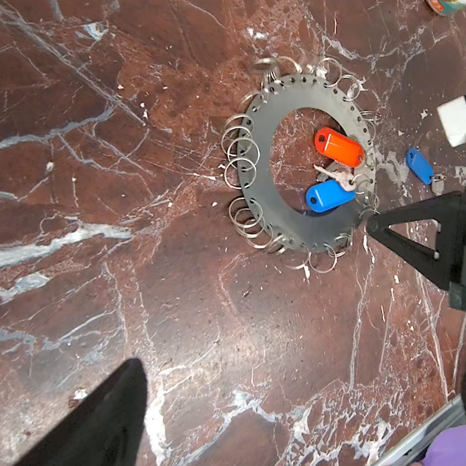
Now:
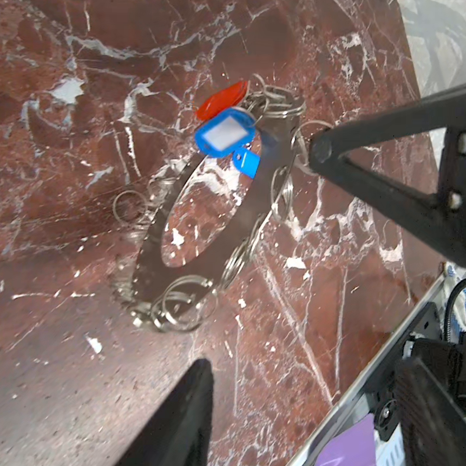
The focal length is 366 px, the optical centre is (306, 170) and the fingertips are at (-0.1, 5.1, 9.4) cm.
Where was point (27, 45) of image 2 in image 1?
[302, 38]
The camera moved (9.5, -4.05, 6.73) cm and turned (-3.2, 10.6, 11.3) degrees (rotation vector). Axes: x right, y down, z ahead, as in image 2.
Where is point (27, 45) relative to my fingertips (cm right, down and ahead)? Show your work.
Match in image 1: (302, 38)
Lens distortion: small
Without the rotation = (302, 38) rotated by (3.2, -10.6, -11.3) degrees = (203, 21)
Parallax in x = 203 - 27 = 176 px
Pixels from centre = 203 - 306 = -103 px
Depth = (focal length · move right - pixels from centre · move ahead) / parallax = (366 · 9.5 - (-103) · 6.73) / 176 = (3477 - (-693.19)) / 176 = 4170.19 / 176 = 23.7 cm
Right of the camera ≈ -18.1 cm
Down from the camera ≈ -7.6 cm
From the fingertips = (right, down, depth) - fingertips = (-18.1, -7.6, 23.7) - (-0.1, 5.1, 9.4) = (-18.0, -12.7, 14.3) cm
Between the fingers? no
